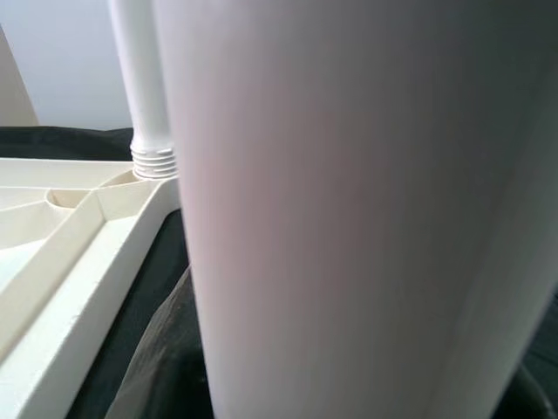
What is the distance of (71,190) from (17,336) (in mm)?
138

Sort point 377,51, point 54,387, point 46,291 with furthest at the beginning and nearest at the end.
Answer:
point 46,291
point 54,387
point 377,51

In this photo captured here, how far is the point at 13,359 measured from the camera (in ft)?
0.612

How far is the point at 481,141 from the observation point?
0.141ft

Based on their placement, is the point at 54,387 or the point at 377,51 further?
the point at 54,387

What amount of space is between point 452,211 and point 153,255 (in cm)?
22.3

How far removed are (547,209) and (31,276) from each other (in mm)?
269

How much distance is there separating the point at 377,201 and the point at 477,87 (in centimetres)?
1.7

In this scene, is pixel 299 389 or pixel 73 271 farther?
pixel 73 271

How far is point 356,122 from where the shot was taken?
0.044m

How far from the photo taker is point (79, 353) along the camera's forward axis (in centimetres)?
17.1

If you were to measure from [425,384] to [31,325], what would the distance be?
22.8cm

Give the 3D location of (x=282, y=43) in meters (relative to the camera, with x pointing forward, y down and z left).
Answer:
(0.043, -0.020, 0.000)

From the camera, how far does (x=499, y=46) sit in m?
0.039

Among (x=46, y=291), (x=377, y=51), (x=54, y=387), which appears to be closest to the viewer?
(x=377, y=51)

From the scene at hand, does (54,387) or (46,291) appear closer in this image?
(54,387)

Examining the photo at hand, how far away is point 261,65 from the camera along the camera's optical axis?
4.5 cm

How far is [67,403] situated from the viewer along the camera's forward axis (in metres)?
0.159

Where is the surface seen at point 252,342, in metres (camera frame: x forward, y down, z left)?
(0.061, 0.024, 0.004)

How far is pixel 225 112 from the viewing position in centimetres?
4.8

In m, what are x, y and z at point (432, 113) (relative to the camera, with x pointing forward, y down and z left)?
(0.042, -0.011, -0.019)

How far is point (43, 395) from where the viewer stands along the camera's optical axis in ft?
0.491

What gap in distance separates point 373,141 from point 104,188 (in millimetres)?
293
